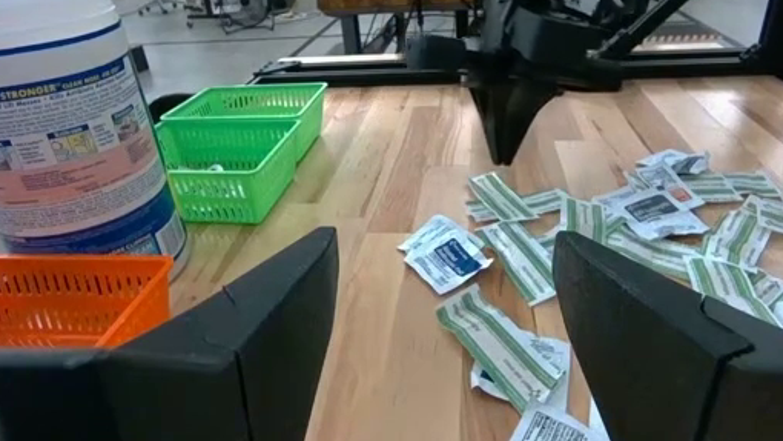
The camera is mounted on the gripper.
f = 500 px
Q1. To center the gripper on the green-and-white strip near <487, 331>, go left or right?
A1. right

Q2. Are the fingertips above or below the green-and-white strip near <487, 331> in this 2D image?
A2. above

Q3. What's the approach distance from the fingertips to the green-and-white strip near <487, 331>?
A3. about 6.1 inches

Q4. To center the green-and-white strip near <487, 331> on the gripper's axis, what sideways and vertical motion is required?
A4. 1.4 inches right / 5.5 inches down

